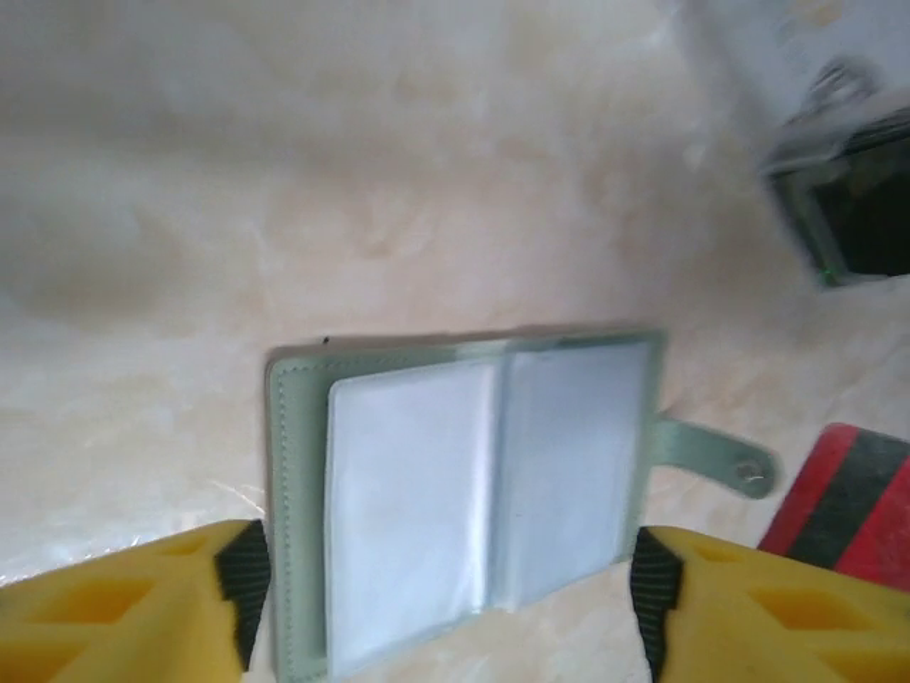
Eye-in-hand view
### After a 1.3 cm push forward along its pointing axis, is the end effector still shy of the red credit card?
Yes.

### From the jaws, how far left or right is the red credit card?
The arm's lateral step to align the jaws with the red credit card is 9.2 cm right.

